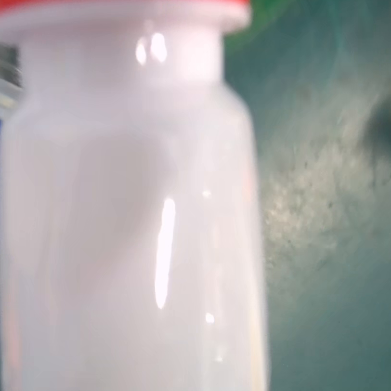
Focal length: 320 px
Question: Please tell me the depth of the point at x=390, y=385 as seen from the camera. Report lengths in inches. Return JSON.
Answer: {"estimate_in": 7.1}

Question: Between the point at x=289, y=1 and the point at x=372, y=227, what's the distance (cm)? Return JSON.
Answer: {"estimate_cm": 9.5}

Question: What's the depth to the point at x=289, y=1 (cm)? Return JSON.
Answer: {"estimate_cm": 13.4}

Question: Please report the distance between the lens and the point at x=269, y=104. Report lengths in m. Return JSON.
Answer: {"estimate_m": 0.143}

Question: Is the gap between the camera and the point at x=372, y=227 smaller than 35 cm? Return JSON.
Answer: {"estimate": true}

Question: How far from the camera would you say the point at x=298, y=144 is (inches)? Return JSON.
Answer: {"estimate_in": 5.8}

